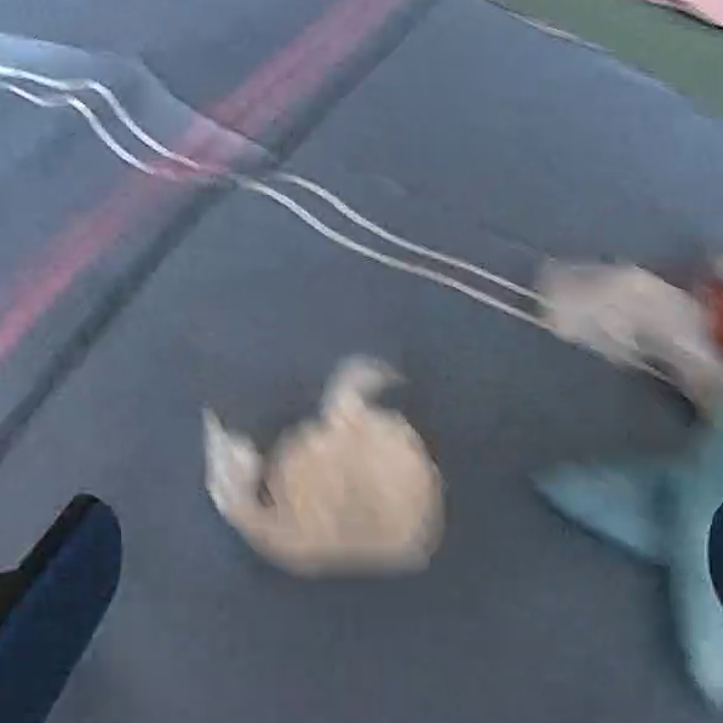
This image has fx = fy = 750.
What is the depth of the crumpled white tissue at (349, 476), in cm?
19.8
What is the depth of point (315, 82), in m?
0.371
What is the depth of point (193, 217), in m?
0.276
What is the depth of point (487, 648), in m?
0.186
